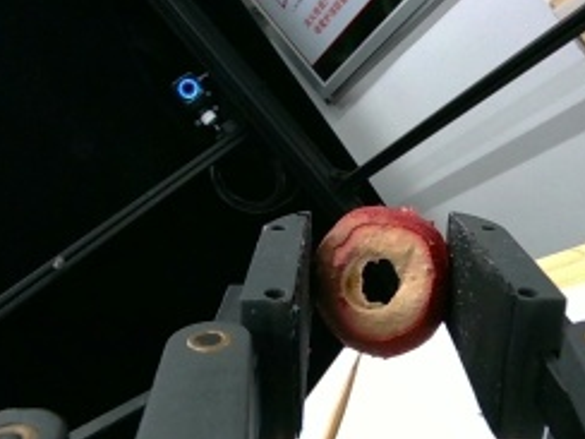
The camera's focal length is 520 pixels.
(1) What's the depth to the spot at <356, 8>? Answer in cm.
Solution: 163.1 centimeters
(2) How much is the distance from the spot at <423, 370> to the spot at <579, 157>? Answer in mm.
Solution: 1223 millimeters
